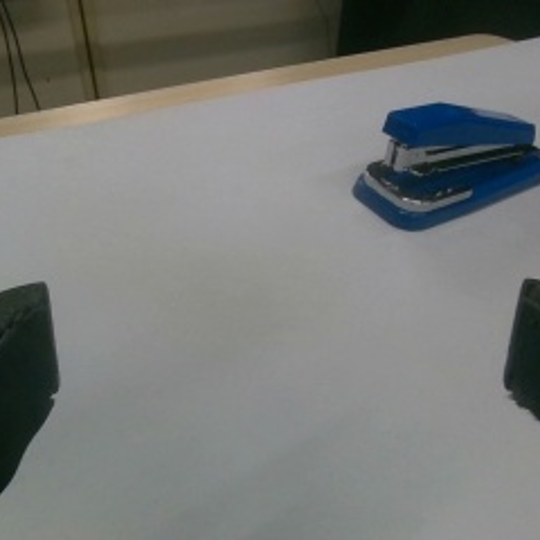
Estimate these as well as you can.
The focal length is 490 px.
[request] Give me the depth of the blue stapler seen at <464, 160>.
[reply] The camera is 29.3cm from the blue stapler seen at <464, 160>.
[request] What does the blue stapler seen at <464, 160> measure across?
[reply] Just about 6.8cm.
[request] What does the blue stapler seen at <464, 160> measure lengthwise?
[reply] Around 11.7cm, longest side.
